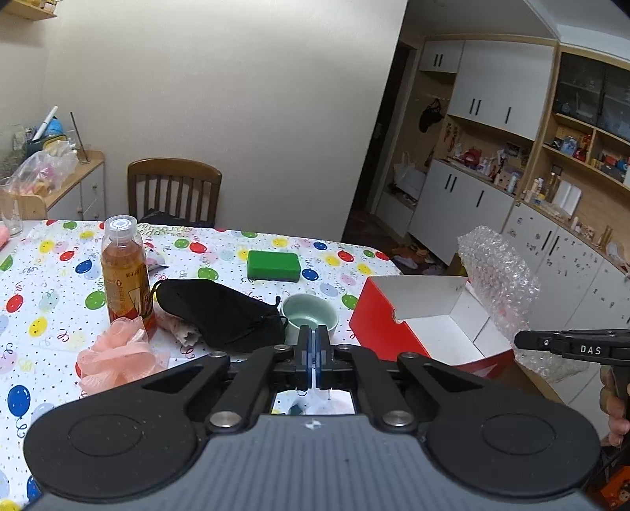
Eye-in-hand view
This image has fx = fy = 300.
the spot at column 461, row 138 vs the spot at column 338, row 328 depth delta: 1860 mm.
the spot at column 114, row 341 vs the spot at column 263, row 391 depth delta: 188 mm.
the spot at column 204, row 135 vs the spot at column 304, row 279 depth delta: 504 mm.
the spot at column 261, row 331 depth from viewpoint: 398 mm.
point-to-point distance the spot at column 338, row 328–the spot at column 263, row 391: 435 mm.
